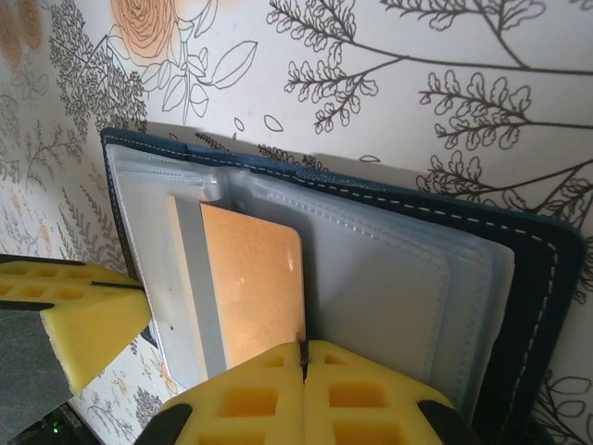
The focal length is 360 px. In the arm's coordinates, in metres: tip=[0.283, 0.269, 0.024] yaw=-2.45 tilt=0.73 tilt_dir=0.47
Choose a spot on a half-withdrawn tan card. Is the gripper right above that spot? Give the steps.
Half-withdrawn tan card: at (250, 278)
Where the gripper would land: (318, 348)
Gap right in the image ≈ -0.018 m
Gap up in the image ≈ 0.017 m
Image right, in the arm's axes = (cos(yaw), sin(yaw)) = (cos(-2.45), sin(-2.45)) = (-0.770, -0.638)
Image up, in the arm's axes = (-sin(yaw), cos(yaw)) = (0.638, -0.770)
Move = gap right × image right + gap up × image up = -0.018 × (-0.770, -0.638) + 0.017 × (0.638, -0.770) = (0.025, -0.002) m
Goal = tip + move = (0.283, 0.269) + (0.025, -0.002) = (0.308, 0.267) m
Length of the move = √(0.025² + (-0.002)²) = 0.025 m
Lined up (within 0.02 m)? 0.025 ≥ 0.02, so no
